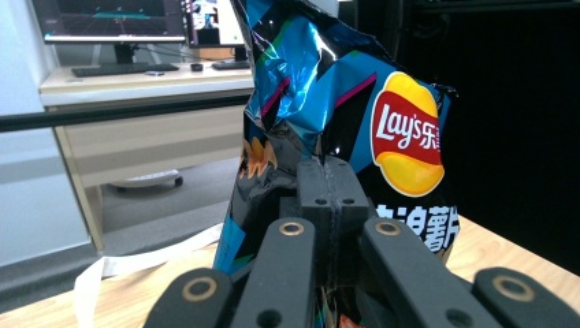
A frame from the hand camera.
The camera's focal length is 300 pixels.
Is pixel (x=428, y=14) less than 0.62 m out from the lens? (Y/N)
N
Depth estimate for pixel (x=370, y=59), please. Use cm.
It's about 12.3 cm away.
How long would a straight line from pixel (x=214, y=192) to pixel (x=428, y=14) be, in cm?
Roughly 146.4 cm.
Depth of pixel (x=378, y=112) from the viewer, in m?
Roughly 0.127 m.
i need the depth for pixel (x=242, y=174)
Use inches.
5.9 in.
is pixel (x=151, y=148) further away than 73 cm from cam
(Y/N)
Y
